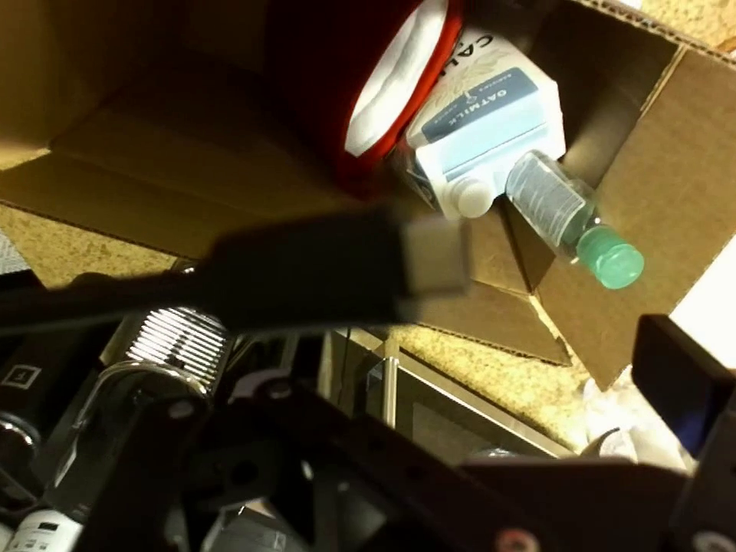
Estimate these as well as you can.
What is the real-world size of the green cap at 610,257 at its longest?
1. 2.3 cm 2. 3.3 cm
2

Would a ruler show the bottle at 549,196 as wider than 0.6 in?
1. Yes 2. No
1

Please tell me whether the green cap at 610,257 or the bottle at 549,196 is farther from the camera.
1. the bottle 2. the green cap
1

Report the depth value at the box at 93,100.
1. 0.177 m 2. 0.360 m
2

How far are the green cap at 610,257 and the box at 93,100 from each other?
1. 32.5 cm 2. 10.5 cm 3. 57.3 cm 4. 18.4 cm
1

